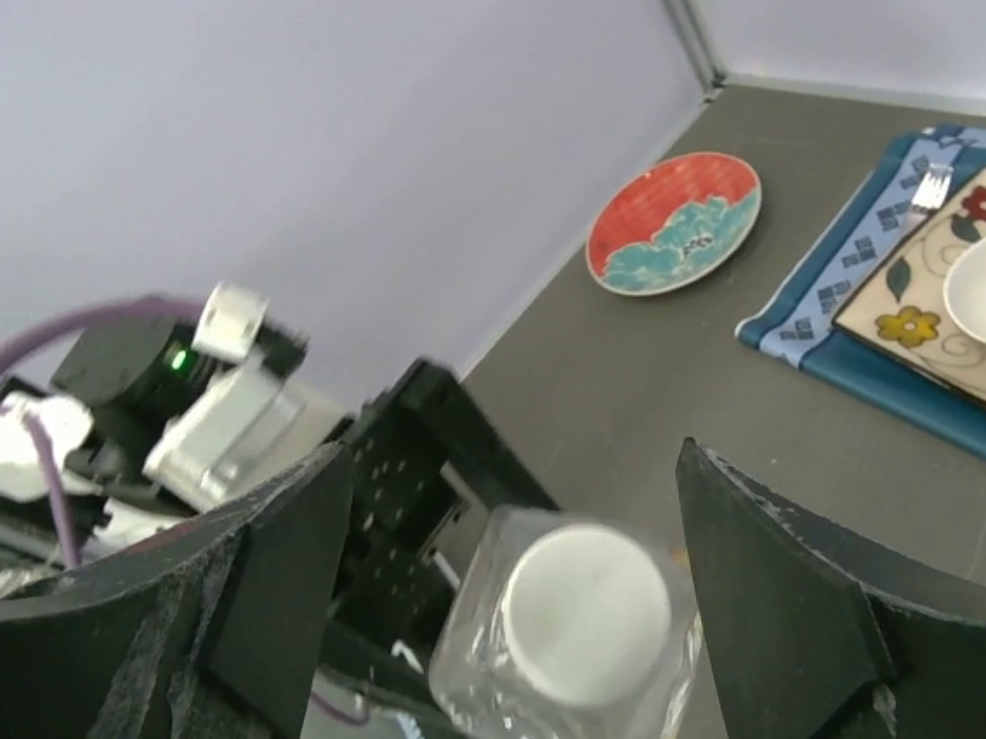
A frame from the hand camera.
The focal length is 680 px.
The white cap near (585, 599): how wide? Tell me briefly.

I'd say 0.050 metres.

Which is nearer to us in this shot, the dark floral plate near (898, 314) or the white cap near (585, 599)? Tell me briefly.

Looks like the white cap.

